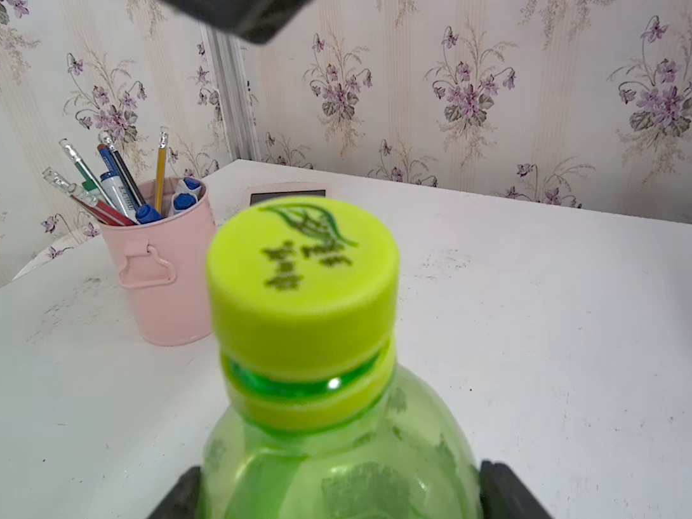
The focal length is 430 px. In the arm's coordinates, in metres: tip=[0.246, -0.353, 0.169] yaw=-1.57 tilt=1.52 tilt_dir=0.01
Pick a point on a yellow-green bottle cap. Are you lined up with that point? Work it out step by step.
Yellow-green bottle cap: at (302, 277)
Where the gripper would land, going straight down: (350, 485)
Gap right in the picture ~ -0.003 m
Gap up in the picture ~ -0.004 m
Picture right, in the arm's axes = (cos(yaw), sin(yaw)) = (cos(-1.57), sin(-1.57)) = (0.001, -1.000)
Picture up, in the arm's axes = (-sin(yaw), cos(yaw)) = (1.000, 0.001)
Move = gap right * picture right + gap up * picture up = -0.003 * (0.001, -1.000) + (-0.004) * (1.000, 0.001) = (-0.004, 0.003) m
Goal = tip + move = (0.246, -0.353) + (-0.004, 0.003) = (0.242, -0.350) m
Distance to move = sqrt((-0.004)**2 + 0.003**2) = 0.005 m
Lined up (within 0.02 m)? 0.005 < 0.02, so yes
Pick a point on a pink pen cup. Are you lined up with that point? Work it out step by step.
Pink pen cup: at (160, 264)
Where the gripper would land, going straight down: (350, 485)
Gap right in the picture ~ -0.159 m
Gap up in the picture ~ 0.232 m
Picture right, in the arm's axes = (cos(yaw), sin(yaw)) = (cos(-1.57), sin(-1.57)) = (0.001, -1.000)
Picture up, in the arm's axes = (-sin(yaw), cos(yaw)) = (1.000, 0.001)
Move = gap right * picture right + gap up * picture up = -0.159 * (0.001, -1.000) + 0.232 * (1.000, 0.001) = (0.232, 0.159) m
Goal = tip + move = (0.246, -0.353) + (0.232, 0.159) = (0.478, -0.194) m
Distance to move = sqrt(0.232**2 + 0.159**2) = 0.281 m
Lined up (within 0.02 m)? 0.281 >= 0.02, so no
